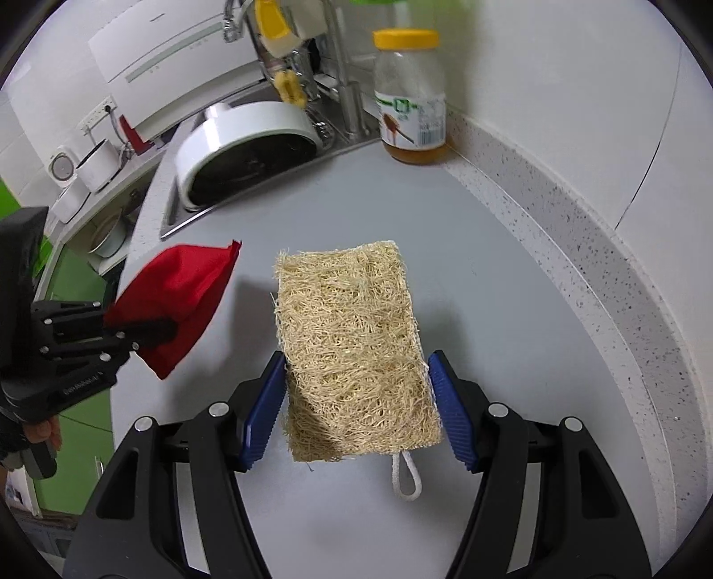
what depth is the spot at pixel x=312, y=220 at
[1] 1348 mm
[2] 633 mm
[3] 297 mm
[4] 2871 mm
[3] 297 mm

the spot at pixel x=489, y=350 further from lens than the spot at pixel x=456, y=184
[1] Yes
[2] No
[2] No

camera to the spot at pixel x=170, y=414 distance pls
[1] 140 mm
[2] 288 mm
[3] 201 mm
[3] 201 mm

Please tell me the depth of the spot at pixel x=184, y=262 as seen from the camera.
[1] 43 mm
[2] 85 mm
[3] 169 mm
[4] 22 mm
[3] 169 mm

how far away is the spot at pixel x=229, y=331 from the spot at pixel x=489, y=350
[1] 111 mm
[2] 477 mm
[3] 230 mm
[3] 230 mm

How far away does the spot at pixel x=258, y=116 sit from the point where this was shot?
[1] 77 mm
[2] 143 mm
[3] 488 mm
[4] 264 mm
[4] 264 mm

